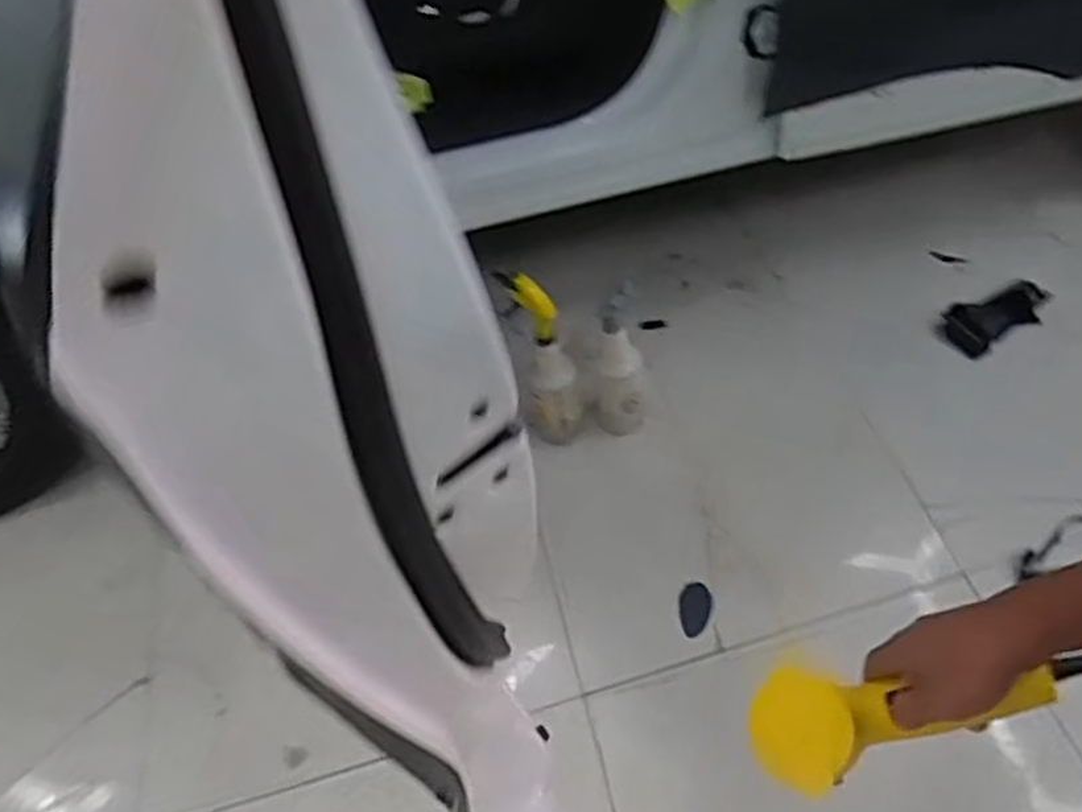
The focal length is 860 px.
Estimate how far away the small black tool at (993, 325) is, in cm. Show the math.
Edges: (947, 344), (1042, 288)
Physical size parallel to the image plane ≈ 21.1 cm
Size in pixels = √((1042 − 947)² + (344 − 288)²) = 110 px
Depth = focal length × physical size / size in pixels = 860 × 21.1 / 110 = 165.0 cm
